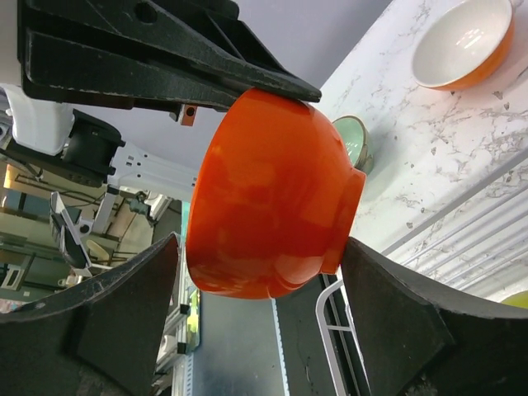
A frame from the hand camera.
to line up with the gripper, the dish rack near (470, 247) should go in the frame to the left.
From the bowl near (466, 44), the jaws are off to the left as seen in the photo.
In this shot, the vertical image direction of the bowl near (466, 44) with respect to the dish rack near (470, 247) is up.
